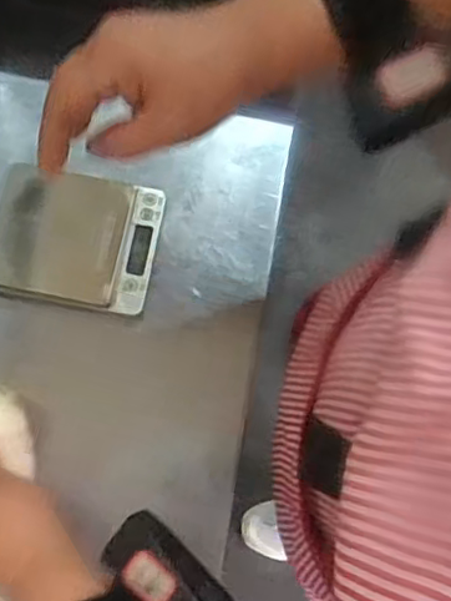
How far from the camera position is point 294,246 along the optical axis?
143.6 cm

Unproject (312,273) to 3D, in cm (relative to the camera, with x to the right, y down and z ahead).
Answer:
(17.2, -5.0, 144.5)

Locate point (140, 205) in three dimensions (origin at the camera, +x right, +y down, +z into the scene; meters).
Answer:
(-0.068, -0.073, 0.561)

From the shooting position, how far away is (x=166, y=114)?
1.219 ft

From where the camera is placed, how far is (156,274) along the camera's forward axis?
1.831ft

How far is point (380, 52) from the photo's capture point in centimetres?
35.4

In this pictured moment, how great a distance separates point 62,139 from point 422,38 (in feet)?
0.603

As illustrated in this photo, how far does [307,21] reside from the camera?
0.369 meters

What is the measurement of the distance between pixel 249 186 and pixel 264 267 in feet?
0.232

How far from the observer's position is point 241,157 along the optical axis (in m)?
0.596

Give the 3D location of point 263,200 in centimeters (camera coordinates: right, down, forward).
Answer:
(3.0, -8.0, 58.5)

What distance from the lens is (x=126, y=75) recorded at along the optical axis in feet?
1.183

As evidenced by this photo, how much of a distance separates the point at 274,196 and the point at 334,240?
2.894 ft

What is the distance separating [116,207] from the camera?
1.815 ft

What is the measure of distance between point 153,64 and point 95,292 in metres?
0.215

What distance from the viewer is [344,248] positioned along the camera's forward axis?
1454 millimetres
